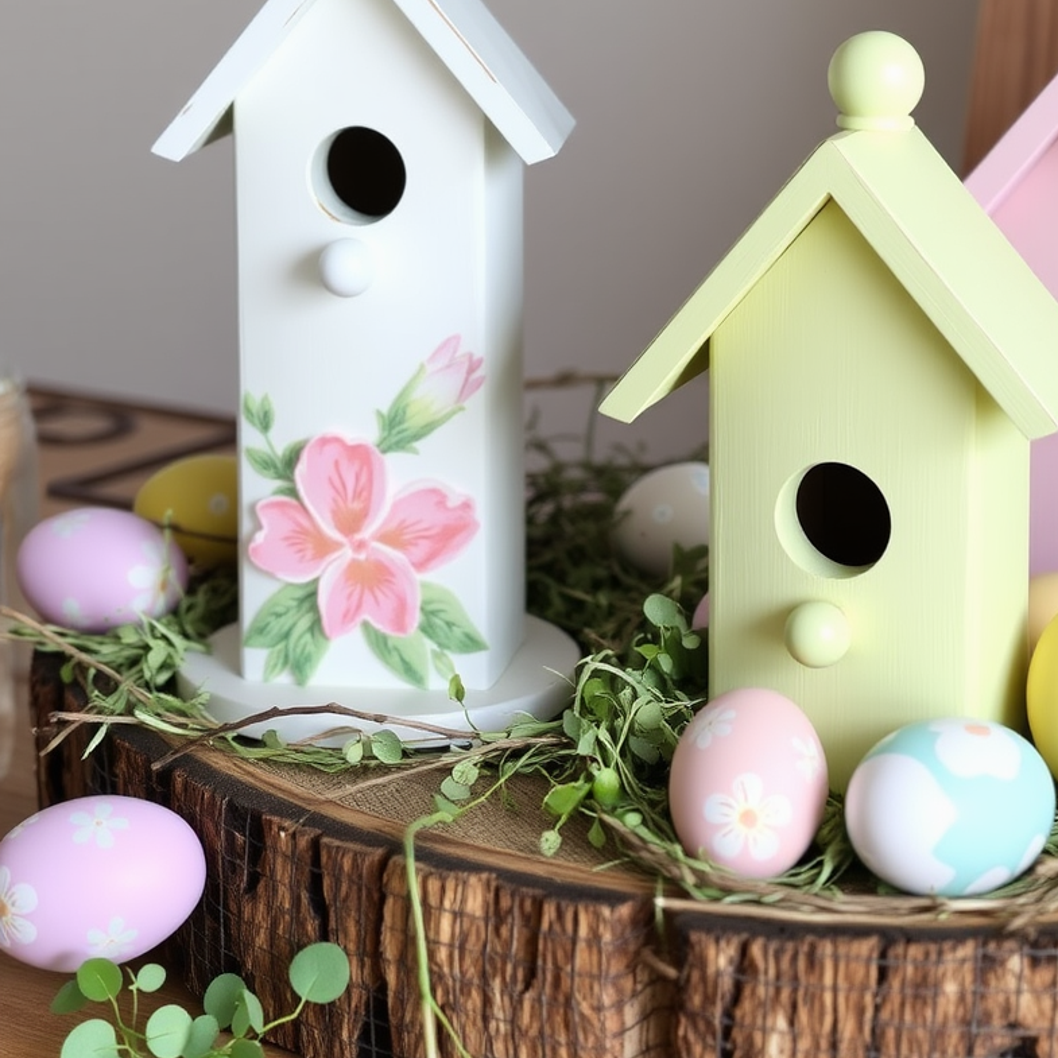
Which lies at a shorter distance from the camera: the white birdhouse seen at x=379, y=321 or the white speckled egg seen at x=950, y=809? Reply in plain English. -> Between the white birdhouse seen at x=379, y=321 and the white speckled egg seen at x=950, y=809, the one closer to the camera is the white speckled egg.
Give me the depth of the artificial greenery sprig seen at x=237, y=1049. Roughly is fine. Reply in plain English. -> Along the camera's viewing axis, the artificial greenery sprig seen at x=237, y=1049 is 841 millimetres out.
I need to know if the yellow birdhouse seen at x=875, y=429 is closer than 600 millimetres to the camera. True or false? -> false
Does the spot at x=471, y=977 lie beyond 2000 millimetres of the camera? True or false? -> false
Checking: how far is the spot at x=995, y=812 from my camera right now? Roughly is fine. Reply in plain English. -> The spot at x=995, y=812 is at a depth of 813 millimetres.
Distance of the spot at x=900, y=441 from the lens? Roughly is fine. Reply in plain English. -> In this image, the depth of the spot at x=900, y=441 is roughly 858 millimetres.
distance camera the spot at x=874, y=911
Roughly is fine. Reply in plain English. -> In this image, the depth of the spot at x=874, y=911 is roughly 815 millimetres.
